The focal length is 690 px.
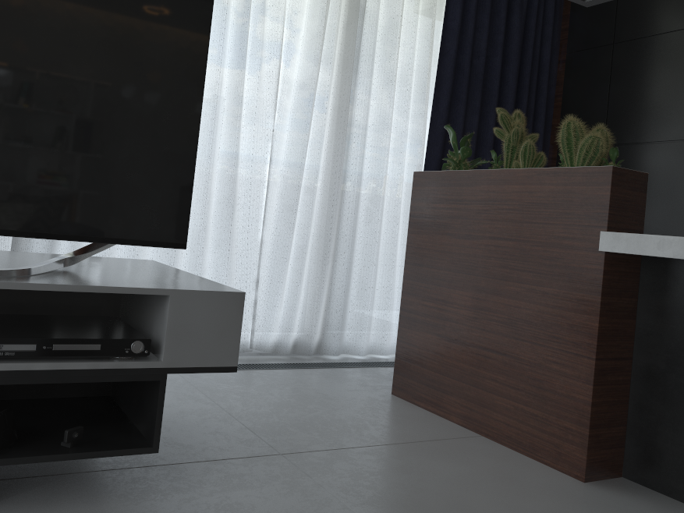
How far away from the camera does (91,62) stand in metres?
1.71

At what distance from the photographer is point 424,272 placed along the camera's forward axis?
9.38ft

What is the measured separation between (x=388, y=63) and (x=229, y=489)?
2552 millimetres

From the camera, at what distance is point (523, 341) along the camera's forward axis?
236 centimetres

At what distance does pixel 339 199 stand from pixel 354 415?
1.34 meters

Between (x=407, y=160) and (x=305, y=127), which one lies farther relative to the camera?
(x=407, y=160)

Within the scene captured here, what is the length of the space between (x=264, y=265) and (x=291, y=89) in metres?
0.90

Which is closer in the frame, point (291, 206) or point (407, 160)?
point (291, 206)

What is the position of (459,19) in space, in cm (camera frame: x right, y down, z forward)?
(67, -134, 381)

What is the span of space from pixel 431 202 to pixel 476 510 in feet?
4.41

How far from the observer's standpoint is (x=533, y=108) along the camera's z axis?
13.7 feet

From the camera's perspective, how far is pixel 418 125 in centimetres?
383

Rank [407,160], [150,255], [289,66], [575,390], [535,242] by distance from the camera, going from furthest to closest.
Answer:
[407,160], [289,66], [150,255], [535,242], [575,390]

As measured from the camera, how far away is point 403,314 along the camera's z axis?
2966 mm

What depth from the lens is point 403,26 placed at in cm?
378

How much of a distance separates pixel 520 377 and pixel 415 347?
60 centimetres

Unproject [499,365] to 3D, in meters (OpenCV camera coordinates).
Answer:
(0.56, 0.38, 2.45)

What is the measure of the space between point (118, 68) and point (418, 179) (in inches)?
59.0

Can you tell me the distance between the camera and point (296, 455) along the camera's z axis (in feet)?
6.92

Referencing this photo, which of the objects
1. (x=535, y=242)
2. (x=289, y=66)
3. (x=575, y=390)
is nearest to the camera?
(x=575, y=390)

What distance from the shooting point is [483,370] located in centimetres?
252

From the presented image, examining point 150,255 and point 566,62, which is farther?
point 566,62

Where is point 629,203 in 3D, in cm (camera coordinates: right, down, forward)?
(90, -16, 213)
